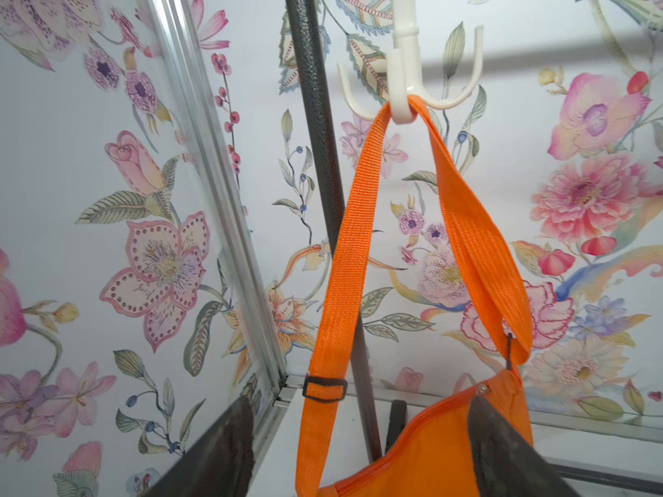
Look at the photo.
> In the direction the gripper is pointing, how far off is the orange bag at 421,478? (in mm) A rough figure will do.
The orange bag: 116 millimetres.
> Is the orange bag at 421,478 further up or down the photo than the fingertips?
The orange bag at 421,478 is further down in the photo.
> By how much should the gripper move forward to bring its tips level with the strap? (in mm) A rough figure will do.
It's 110 millimetres.
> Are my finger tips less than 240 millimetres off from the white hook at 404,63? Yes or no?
yes
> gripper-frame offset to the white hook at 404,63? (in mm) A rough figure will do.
You'd move 22 millimetres right, 101 millimetres up and 107 millimetres forward.
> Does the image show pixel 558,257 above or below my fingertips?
Pixel 558,257 appears above the fingertips in the image.
